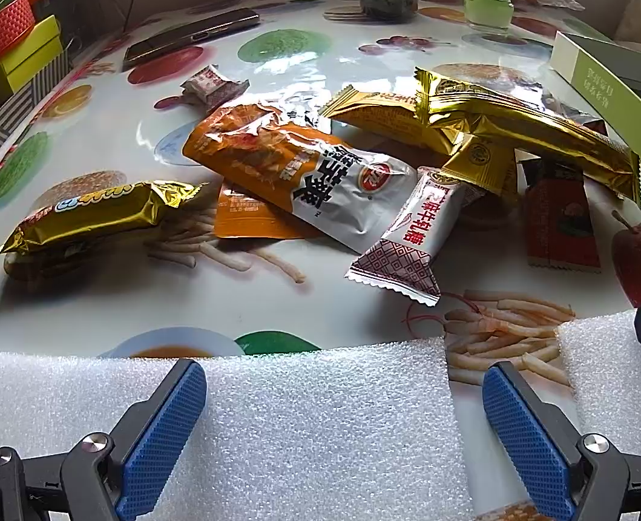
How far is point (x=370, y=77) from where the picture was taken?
Looks like 24.5cm.
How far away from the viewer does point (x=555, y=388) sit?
Around 10.7cm.
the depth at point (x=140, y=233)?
Approximately 17.1cm.
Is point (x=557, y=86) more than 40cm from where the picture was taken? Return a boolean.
False
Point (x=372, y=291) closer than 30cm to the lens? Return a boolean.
True
